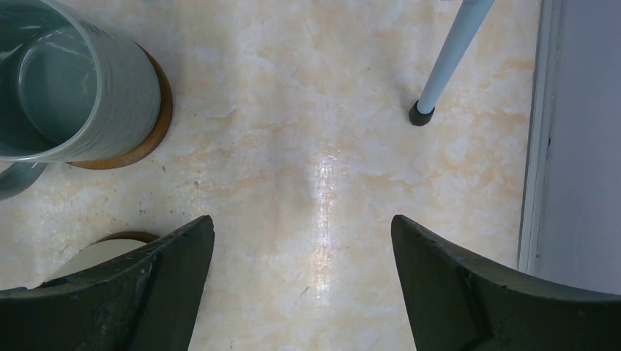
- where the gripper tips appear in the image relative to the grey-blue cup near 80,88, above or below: below
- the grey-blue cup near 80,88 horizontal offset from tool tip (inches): left by 6.8
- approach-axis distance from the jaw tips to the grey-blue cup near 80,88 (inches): 5.1
